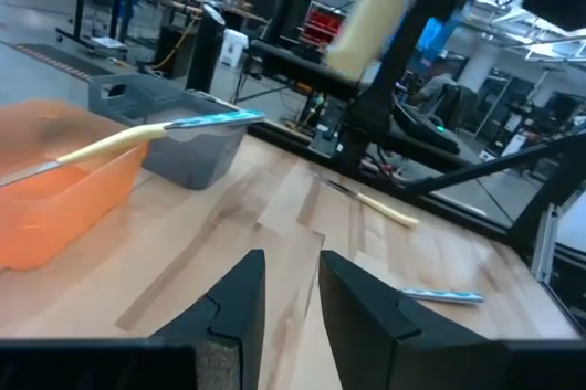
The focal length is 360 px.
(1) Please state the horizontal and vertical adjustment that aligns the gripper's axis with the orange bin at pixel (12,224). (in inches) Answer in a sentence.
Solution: To line the gripper up with the orange bin at pixel (12,224) in its own frame, it should move 7.0 in left and 1.6 in down.
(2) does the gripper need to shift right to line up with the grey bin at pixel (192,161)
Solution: No
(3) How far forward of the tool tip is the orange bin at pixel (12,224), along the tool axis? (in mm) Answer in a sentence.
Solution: The approach depth from the fingertips to the orange bin at pixel (12,224) is about 122 mm.
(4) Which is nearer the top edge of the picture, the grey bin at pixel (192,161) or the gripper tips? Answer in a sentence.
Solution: The grey bin at pixel (192,161) is nearer the top of the picture than the gripper tips.
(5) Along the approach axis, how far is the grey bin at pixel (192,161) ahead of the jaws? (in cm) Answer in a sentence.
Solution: Moving straight along its axis, the tool tip reaches the level of the grey bin at pixel (192,161) after 34.2 cm.
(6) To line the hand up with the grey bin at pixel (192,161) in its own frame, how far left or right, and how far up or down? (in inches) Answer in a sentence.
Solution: In the gripper's frame, pointing the fingers straight at the grey bin at pixel (192,161) calls for a shift of 3.8 in left and 2.0 in down.
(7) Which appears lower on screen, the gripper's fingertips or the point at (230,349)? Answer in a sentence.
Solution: In the picture, the point at (230,349) appears lower than the gripper's fingertips.
